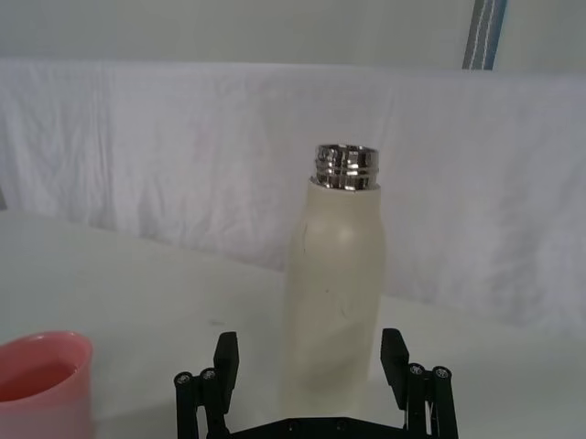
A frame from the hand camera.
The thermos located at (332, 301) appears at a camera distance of 22.2 cm.
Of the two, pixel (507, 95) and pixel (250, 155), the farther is pixel (250, 155).
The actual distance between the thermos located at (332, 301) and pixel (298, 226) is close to 5.2 cm.
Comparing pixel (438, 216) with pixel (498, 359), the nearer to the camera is pixel (498, 359).
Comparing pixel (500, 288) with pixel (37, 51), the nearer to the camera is pixel (500, 288).
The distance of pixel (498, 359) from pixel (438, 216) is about 20.6 cm.
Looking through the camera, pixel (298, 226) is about 23.3 cm away.
